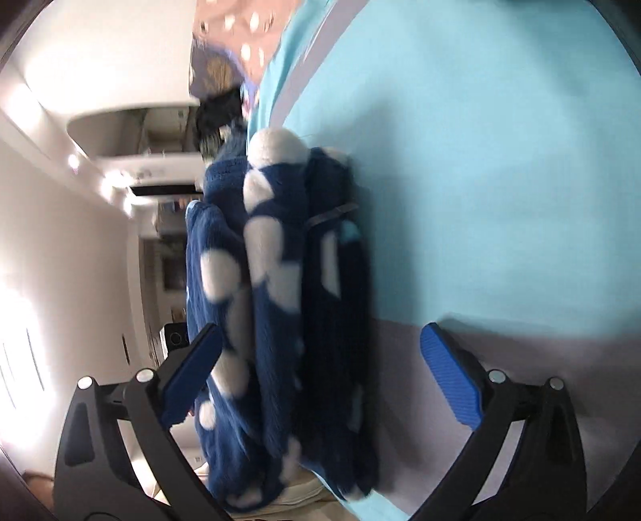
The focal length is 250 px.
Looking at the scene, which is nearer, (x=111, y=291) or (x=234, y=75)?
(x=234, y=75)

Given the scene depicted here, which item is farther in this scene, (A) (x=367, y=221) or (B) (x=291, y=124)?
(B) (x=291, y=124)

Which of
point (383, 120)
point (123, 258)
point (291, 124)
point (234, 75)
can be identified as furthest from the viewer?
point (123, 258)

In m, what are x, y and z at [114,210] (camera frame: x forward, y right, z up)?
(3.082, -3.545, 0.781)

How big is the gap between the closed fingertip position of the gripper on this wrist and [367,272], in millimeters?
42

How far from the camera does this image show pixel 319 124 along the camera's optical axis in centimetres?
20.0

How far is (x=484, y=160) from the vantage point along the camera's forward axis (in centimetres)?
7.2

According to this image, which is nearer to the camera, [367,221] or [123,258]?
[367,221]

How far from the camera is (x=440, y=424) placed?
8.9cm

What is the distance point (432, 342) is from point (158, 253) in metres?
5.541

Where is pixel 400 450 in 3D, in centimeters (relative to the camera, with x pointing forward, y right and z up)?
(11.2, 5.0, -12.1)

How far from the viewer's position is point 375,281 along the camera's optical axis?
139 millimetres

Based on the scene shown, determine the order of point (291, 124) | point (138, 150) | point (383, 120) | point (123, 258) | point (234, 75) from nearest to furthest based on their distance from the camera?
point (383, 120)
point (291, 124)
point (234, 75)
point (138, 150)
point (123, 258)

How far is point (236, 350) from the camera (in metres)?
0.114

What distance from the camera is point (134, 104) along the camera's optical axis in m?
1.272

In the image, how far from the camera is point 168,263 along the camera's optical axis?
179.71 inches

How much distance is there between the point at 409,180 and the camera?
0.111 meters

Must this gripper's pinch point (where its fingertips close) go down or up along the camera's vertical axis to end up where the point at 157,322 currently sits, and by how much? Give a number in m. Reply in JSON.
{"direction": "down", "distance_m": 1.354}

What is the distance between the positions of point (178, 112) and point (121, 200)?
178.2 cm

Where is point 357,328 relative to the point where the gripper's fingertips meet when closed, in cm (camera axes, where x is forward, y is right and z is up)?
(1.3, 2.1, -0.7)

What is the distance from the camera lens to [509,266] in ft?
0.220

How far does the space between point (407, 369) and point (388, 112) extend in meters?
0.141

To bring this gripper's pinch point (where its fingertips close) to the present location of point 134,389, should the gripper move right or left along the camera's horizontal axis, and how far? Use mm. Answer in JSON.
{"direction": "left", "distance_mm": 65}

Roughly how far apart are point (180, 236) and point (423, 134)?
4.954 metres

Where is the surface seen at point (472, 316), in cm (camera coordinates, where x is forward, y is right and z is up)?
(8.1, 5.9, -2.3)

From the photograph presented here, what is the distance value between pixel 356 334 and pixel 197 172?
3.516 metres

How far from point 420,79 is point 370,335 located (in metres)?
0.148
